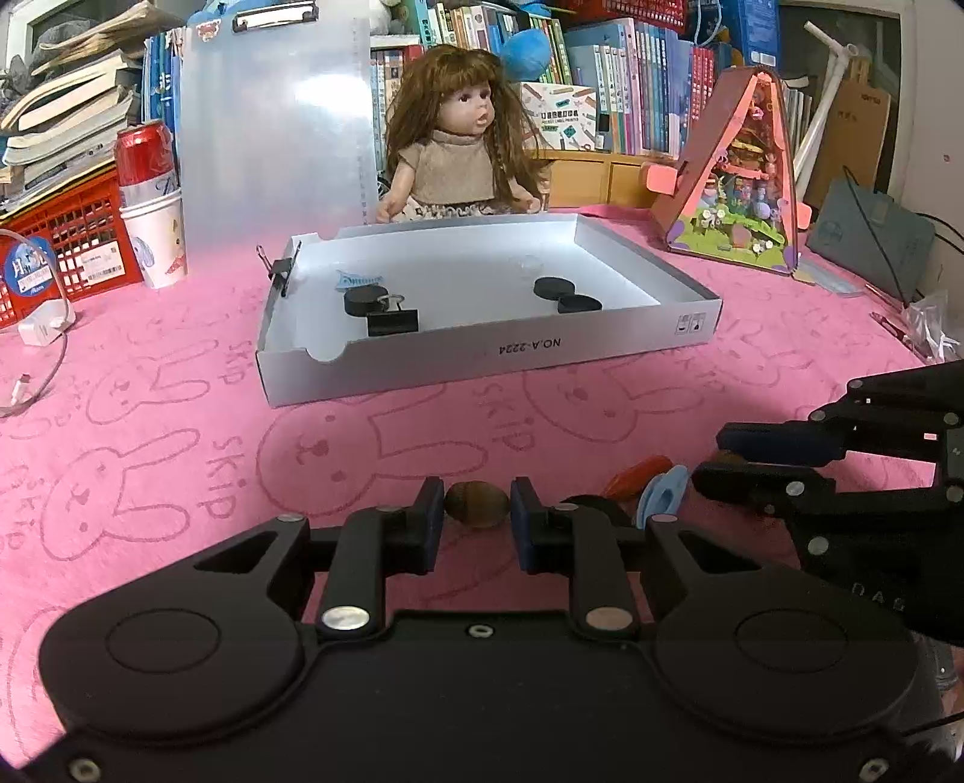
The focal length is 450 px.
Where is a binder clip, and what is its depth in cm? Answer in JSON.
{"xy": [392, 320], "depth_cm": 28.6}
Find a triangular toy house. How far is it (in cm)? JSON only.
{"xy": [741, 181], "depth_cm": 43.0}
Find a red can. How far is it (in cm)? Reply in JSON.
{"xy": [146, 156], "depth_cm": 31.6}
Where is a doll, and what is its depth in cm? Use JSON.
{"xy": [464, 145], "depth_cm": 44.9}
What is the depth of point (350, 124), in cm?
42.0
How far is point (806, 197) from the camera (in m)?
0.623
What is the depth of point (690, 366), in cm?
27.9
